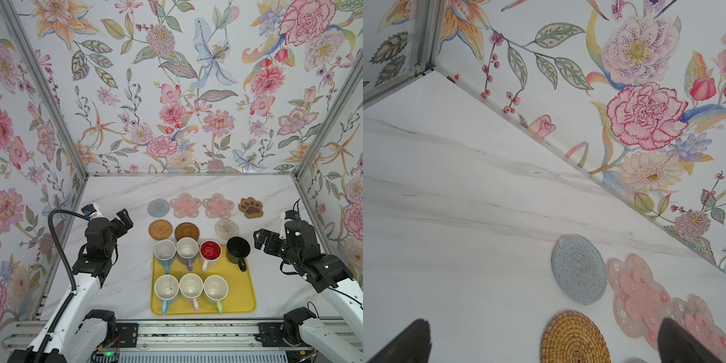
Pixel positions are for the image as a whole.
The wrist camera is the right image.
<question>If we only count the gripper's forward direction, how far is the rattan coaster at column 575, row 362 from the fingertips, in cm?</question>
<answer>11.7</answer>
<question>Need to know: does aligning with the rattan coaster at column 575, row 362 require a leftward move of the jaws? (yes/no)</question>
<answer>no</answer>
